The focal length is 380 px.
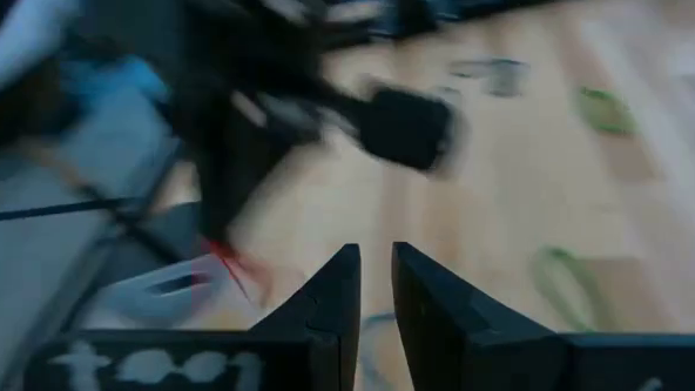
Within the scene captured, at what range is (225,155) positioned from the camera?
0.562 feet

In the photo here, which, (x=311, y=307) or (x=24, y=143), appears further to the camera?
(x=24, y=143)

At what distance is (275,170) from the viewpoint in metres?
0.177

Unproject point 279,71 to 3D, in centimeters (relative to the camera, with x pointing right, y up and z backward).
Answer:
(-2.8, 5.1, -15.4)

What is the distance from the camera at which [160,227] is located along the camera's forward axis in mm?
450

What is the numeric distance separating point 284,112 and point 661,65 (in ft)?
1.529

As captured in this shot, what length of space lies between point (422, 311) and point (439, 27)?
0.631 m

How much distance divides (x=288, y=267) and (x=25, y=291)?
219.8cm

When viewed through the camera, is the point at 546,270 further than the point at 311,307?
Yes

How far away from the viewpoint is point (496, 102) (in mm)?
460

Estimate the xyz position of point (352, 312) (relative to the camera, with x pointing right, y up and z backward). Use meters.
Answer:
(0.001, -0.022, -0.072)

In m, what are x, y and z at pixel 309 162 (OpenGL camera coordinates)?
(-0.049, 0.042, -0.489)

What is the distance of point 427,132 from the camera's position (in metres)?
0.137

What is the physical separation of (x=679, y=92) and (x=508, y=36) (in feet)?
0.742

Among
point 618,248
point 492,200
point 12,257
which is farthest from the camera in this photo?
point 12,257

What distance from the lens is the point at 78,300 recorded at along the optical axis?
42.4cm

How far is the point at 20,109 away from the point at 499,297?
363mm

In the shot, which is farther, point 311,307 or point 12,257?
point 12,257

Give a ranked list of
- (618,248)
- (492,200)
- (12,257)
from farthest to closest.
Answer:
(12,257), (492,200), (618,248)

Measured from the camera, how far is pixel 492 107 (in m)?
0.455

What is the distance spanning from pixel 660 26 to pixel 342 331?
60.0cm

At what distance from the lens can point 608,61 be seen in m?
0.448

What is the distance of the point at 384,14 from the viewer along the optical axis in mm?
639
